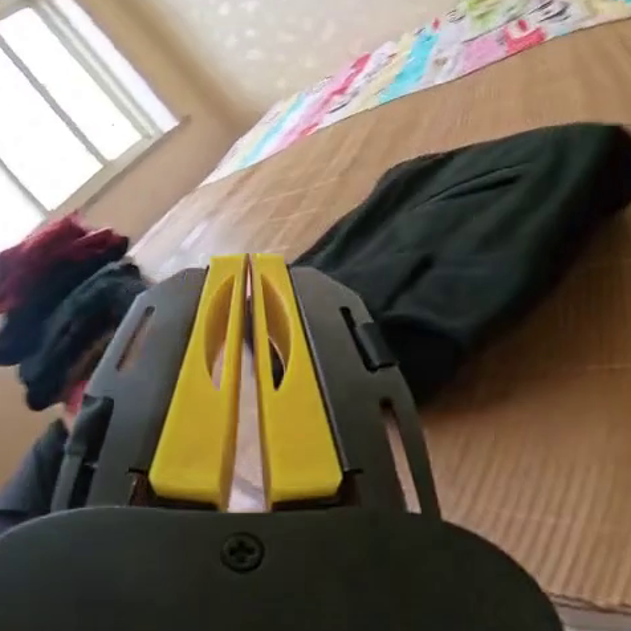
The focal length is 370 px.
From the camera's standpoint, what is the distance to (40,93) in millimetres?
1768

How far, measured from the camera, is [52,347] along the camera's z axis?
2.316 feet

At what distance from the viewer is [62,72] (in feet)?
6.122

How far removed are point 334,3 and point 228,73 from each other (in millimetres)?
983

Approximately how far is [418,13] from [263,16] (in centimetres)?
95.9

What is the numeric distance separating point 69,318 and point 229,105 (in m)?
2.325

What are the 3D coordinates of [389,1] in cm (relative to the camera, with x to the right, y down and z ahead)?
(46.2, -153.8, 144.7)

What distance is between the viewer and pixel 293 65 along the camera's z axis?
6.478ft

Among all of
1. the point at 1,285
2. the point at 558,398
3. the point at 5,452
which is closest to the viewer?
the point at 558,398

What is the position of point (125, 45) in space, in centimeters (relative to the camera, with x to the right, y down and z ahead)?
(-129.8, -193.6, 194.4)

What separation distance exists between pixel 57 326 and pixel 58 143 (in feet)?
6.696

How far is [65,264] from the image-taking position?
2.442 ft

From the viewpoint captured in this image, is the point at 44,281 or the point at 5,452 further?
the point at 5,452

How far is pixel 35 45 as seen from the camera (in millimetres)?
1684

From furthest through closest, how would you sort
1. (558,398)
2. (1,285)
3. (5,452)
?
(5,452)
(1,285)
(558,398)

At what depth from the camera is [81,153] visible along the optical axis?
2.033 m

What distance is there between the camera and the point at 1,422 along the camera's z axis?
5.187 feet

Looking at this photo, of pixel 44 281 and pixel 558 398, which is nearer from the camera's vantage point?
pixel 558 398

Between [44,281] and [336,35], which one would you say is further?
[336,35]

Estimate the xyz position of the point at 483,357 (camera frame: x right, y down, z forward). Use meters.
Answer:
(0.143, 0.037, 0.304)

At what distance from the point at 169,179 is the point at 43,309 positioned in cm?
181.1

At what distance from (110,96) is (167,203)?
102.7 cm

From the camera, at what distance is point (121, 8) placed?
1869mm
